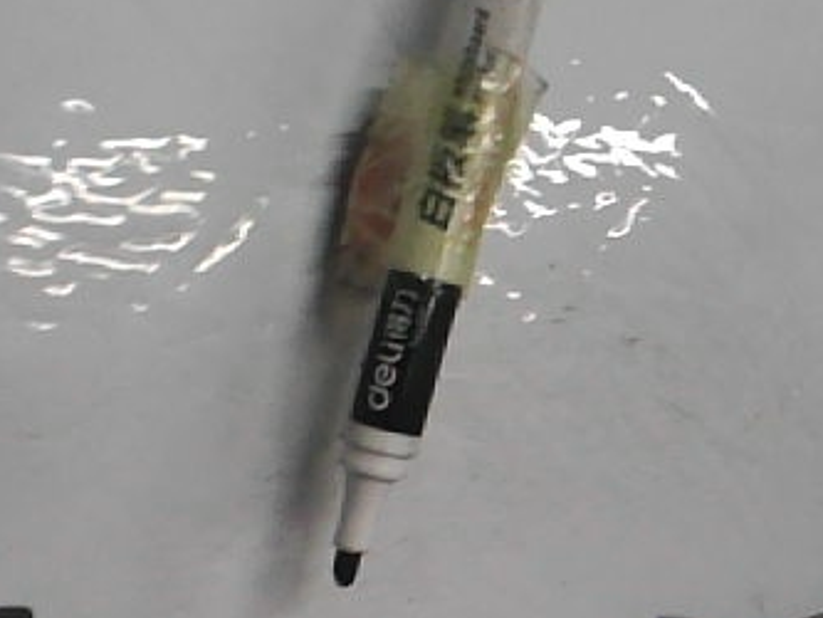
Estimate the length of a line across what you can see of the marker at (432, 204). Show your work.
Real size: about 1.4 cm
Opposite edges: (404, 197), (485, 217)
Apparent size = sqrt((485 - 404)^2 + (217 - 197)^2) = 83 px
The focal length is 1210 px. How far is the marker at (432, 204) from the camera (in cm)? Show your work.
Depth = focal length * real size / apparent size = 1210 * 1.4 / 83 = 20.4 cm
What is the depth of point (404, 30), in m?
0.23
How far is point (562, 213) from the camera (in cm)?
25.3
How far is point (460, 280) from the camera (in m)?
0.21
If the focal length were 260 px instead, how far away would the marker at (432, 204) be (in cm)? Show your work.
Depth = focal length * real size / apparent size = 260 * 1.4 / 83 = 4.4 cm
